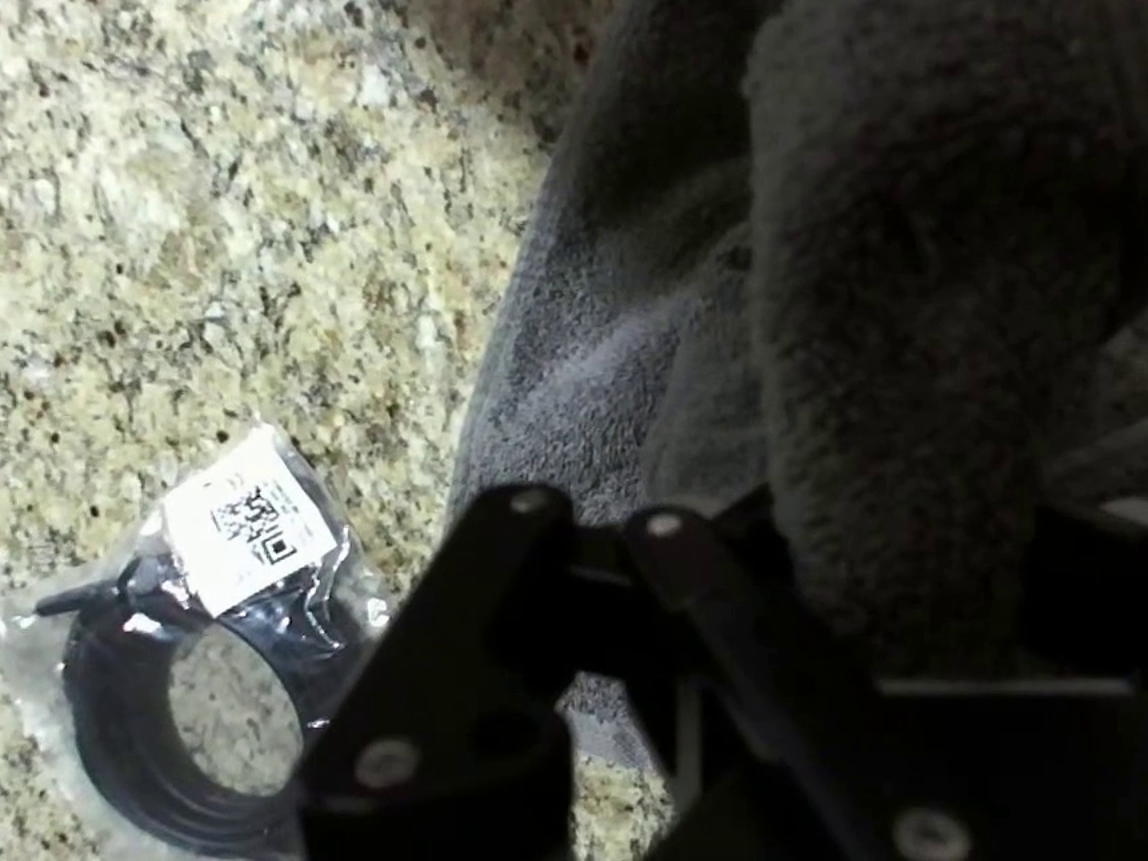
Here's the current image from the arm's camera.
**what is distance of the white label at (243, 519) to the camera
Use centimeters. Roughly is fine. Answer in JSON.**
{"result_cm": 36}

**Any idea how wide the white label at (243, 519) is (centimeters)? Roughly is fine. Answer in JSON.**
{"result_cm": 5}

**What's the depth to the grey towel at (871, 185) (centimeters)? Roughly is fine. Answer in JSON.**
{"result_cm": 11}

